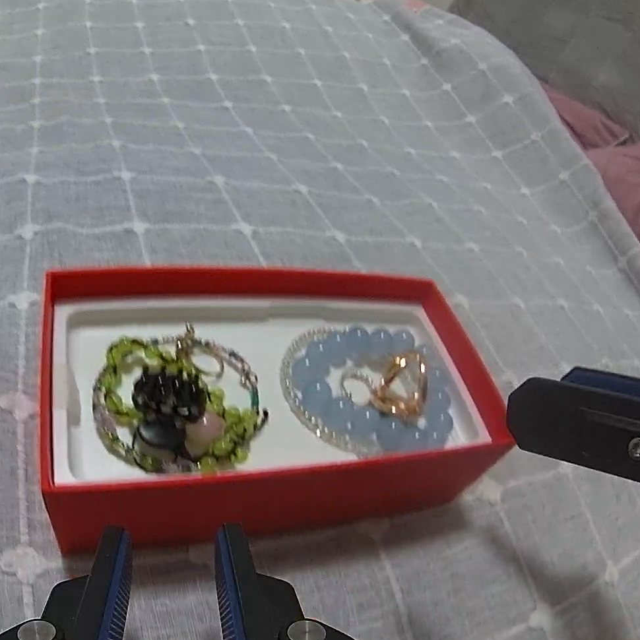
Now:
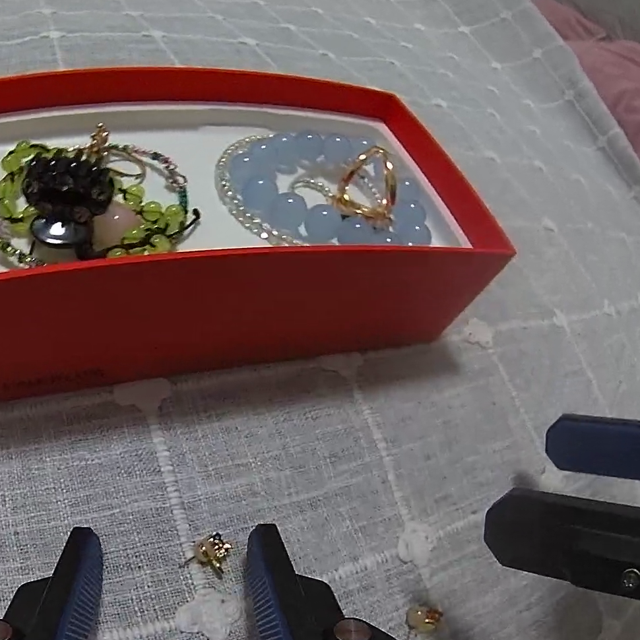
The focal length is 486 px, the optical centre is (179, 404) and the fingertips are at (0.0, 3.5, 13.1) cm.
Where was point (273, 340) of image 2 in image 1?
[319, 516]
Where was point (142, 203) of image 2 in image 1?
[224, 406]
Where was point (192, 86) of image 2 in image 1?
[265, 284]
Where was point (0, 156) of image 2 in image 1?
[103, 347]
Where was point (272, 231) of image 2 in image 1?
[324, 429]
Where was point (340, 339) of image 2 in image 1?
[371, 511]
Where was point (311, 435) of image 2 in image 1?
[343, 589]
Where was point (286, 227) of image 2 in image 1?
[336, 424]
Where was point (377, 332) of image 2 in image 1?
[402, 504]
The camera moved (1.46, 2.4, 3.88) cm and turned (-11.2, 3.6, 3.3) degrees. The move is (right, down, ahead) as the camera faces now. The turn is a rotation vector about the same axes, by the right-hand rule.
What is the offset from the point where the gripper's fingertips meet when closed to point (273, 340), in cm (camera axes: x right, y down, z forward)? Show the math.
Same point in image 1: (319, 516)
Lens distortion: too large to triangulate
Estimated depth ~ 14.5 cm
Right of the camera = (x - centre x) * depth / focal length = (273 - 179) * 14.5 / 486 = 2.8 cm
Down from the camera = (y - centre y) * depth / focal length = (340 - 404) * 14.5 / 486 = -1.9 cm
Offset = (right, down, depth) - fingertips = (2.8, -1.9, 14.5) - (0.0, 3.5, 13.1) = (2.8, -5.4, 1.4) cm
Would the fingertips close on that exact spot? no
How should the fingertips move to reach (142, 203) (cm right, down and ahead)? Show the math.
Same point in image 1: (224, 406)
Lens distortion: too large to triangulate
Estimated depth ~ 13.3 cm
Right of the camera ~ -1.1 cm
Down from the camera ~ -5.9 cm
Offset = (right, down, depth) - fingertips = (-1.1, -5.9, 13.3) - (0.0, 3.5, 13.1) = (-1.1, -9.4, 0.2) cm
Would the fingertips close on that exact spot? no
